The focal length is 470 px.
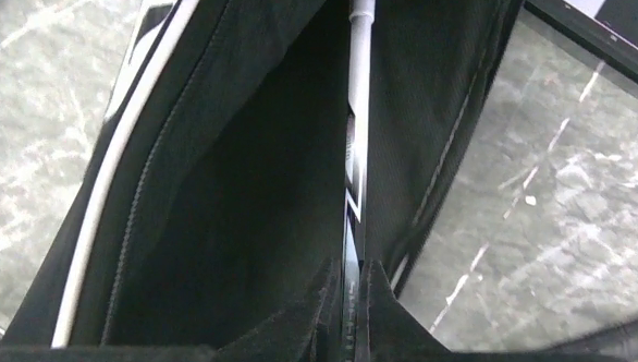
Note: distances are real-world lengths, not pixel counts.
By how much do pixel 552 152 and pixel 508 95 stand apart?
1.88 inches

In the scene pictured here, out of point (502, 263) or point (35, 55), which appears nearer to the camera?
point (502, 263)

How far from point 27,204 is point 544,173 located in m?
0.332

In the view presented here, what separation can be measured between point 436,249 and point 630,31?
188 millimetres

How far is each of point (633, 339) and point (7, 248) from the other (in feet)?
1.303

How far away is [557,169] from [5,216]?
1.165 ft

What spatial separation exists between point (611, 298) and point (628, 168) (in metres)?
0.088

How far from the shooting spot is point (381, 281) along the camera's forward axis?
11.6 centimetres

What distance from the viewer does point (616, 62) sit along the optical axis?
28.8cm

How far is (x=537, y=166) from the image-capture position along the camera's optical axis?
0.986ft

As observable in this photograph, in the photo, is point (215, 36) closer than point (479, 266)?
Yes

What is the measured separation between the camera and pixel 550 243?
29.4 centimetres

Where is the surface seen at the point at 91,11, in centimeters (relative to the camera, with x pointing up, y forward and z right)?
(10.8, 32.7, -14.5)

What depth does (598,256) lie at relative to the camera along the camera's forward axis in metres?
0.292

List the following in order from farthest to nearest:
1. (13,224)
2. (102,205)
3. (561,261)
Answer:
(13,224) → (561,261) → (102,205)

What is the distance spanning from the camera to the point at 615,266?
0.290 m

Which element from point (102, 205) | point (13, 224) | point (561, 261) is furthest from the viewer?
point (13, 224)

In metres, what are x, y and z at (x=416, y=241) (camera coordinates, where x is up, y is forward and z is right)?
(-0.038, 0.289, 0.061)

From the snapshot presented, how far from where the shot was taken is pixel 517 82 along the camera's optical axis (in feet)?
1.009

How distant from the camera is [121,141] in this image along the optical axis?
104 millimetres

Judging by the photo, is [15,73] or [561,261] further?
[15,73]

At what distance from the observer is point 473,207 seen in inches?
11.81

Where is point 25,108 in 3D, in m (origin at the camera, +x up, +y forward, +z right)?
(0.045, 0.322, -0.184)
